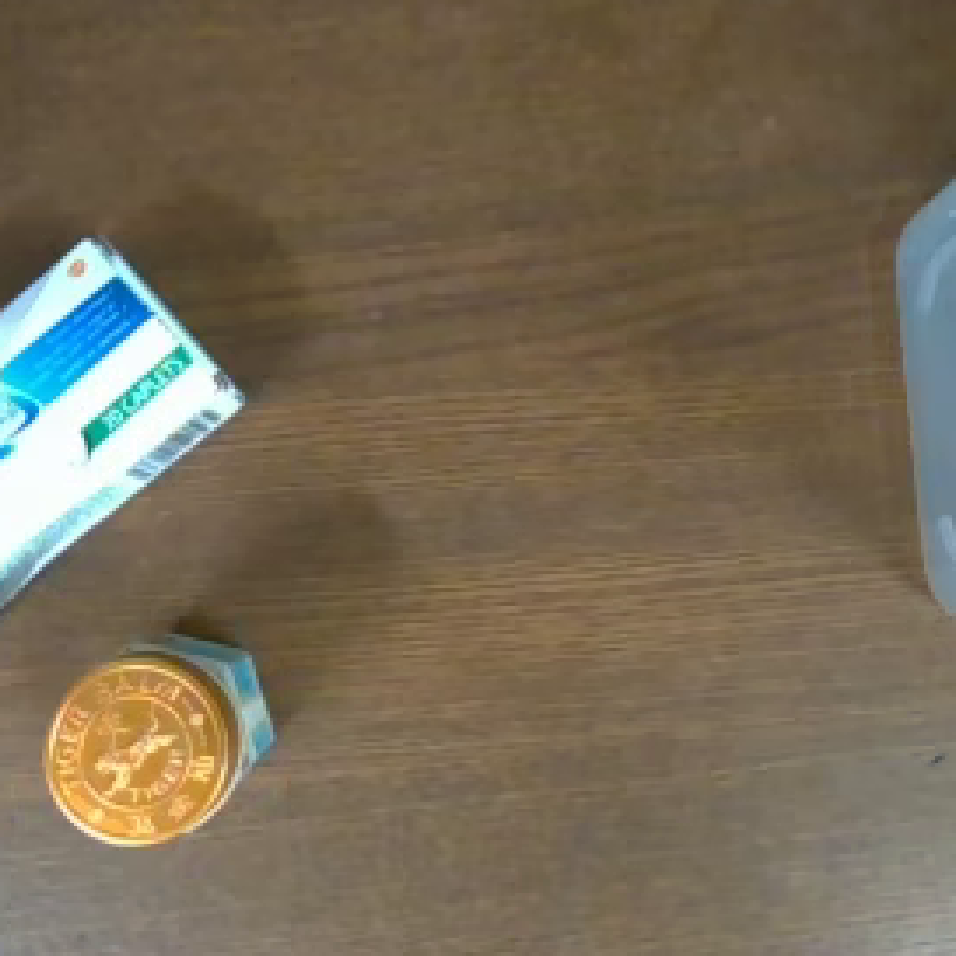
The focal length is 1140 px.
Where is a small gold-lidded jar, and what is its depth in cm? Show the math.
Pixel: (159, 737)
Endpoints: (94, 673), (223, 802)
Size in the image = sqrt((223 - 94)^2 + (802 - 673)^2) = 182 px
Physical size: about 3.8 cm
Distance from the camera = focal length * physical size / size in the image = 1140 * 3.8 / 182 = 23.8 cm
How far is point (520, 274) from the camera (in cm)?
30.0
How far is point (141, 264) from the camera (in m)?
0.30
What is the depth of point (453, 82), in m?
0.30
